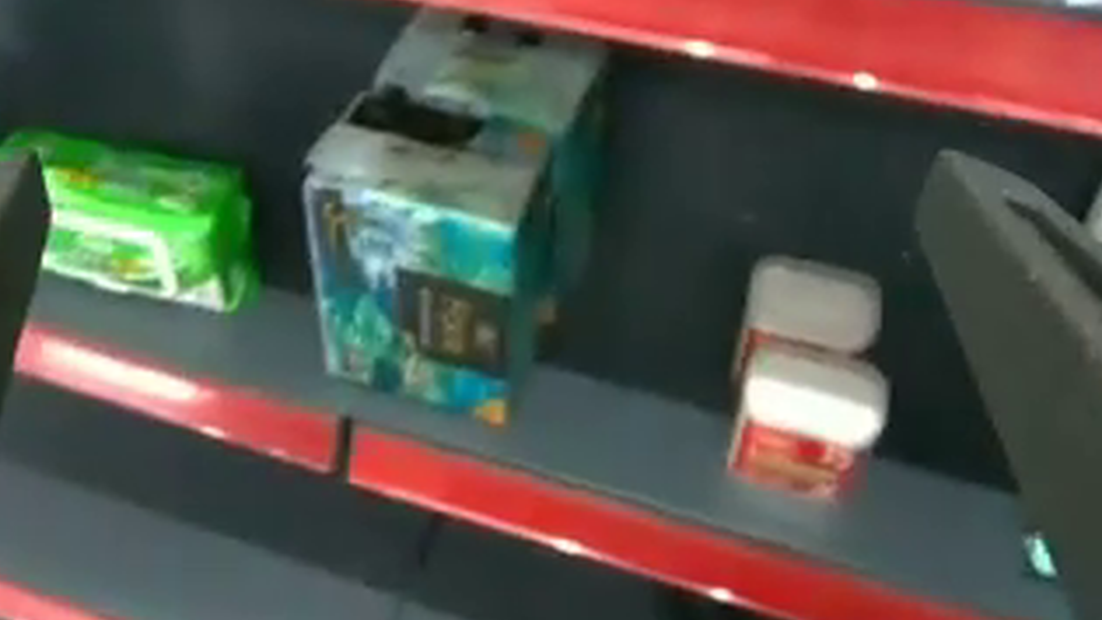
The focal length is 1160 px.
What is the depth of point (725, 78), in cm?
75.5
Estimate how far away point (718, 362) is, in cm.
79.6
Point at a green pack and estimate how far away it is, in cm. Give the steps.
Position in the image: (145, 211)
Endpoints: (107, 289), (133, 151)
Apparent size = √((133 - 107)² + (289 - 151)²) = 140 px
Actual size ≈ 9.8 cm
Depth = focal length × actual size / apparent size = 1160 × 9.8 / 140 = 81.2 cm
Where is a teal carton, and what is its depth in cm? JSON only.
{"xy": [449, 169], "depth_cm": 66.6}
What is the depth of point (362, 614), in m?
1.00
